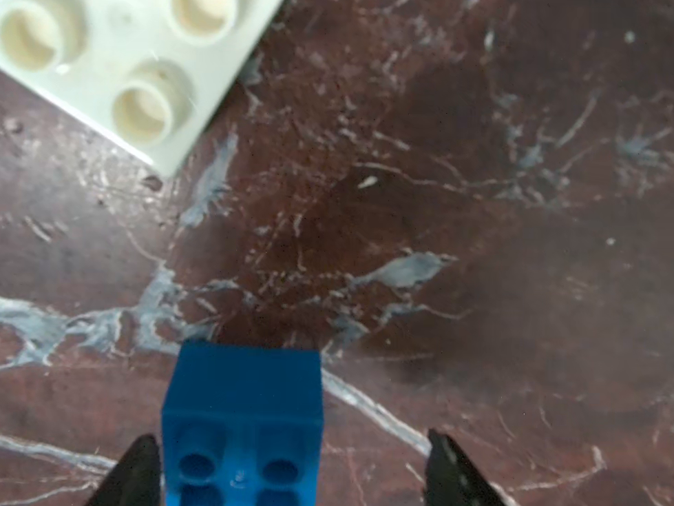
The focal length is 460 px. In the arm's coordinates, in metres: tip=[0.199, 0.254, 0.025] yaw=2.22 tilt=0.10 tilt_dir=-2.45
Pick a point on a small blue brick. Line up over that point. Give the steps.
Small blue brick: pixel (241, 446)
Spot straight below the gripper: (294, 456)
Error right in the picture ≈ -0.011 m
Error up in the picture ≈ 0.006 m
Picture right, in the arm's axes = (cos(yaw), sin(yaw)) = (cos(2.22), sin(2.22)) = (-0.605, 0.797)
Picture up, in the arm's axes = (-sin(yaw), cos(yaw)) = (-0.797, -0.605)
Move = error right × picture right + error up × picture up = -0.011 × (-0.605, 0.797) + 0.006 × (-0.797, -0.605) = (0.002, -0.012) m
Goal = tip + move = (0.199, 0.254) + (0.002, -0.012) = (0.201, 0.242) m
Length of the move = √(0.002² + (-0.012)²) = 0.012 m
Already lined up (within 0.02 m)? 0.012 < 0.02, so yes
